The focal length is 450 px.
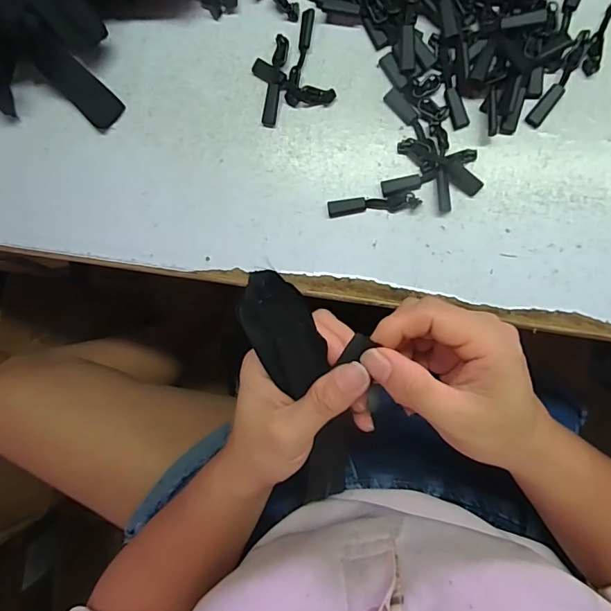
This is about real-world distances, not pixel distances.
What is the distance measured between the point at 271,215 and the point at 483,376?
0.530ft

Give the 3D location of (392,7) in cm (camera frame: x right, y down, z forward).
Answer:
(5.2, -17.8, 26.5)

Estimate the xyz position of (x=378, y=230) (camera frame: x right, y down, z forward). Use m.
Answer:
(0.046, -0.047, 0.281)

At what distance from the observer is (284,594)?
0.24 meters

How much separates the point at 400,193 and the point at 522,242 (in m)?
0.08

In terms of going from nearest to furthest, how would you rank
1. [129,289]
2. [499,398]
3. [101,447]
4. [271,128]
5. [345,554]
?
1. [499,398]
2. [345,554]
3. [271,128]
4. [101,447]
5. [129,289]

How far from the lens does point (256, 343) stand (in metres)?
0.22

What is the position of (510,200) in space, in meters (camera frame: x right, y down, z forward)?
(0.123, -0.063, 0.268)

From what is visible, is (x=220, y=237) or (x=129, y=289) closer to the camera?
(x=220, y=237)

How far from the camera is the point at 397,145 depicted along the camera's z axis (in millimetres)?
276

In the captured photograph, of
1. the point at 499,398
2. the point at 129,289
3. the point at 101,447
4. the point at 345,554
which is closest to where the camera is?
the point at 499,398

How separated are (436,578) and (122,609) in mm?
209

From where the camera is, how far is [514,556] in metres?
0.25

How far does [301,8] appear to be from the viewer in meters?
0.28

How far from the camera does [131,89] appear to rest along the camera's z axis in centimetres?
30.7

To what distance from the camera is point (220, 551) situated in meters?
0.29

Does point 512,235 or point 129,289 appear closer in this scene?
point 512,235

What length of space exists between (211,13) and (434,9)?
0.14 meters

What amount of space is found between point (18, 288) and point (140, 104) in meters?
0.37

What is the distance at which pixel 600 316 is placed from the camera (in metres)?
0.26

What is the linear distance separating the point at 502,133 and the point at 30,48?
11.81 inches

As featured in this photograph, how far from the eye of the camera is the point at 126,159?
308mm

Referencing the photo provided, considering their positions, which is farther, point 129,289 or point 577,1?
point 129,289
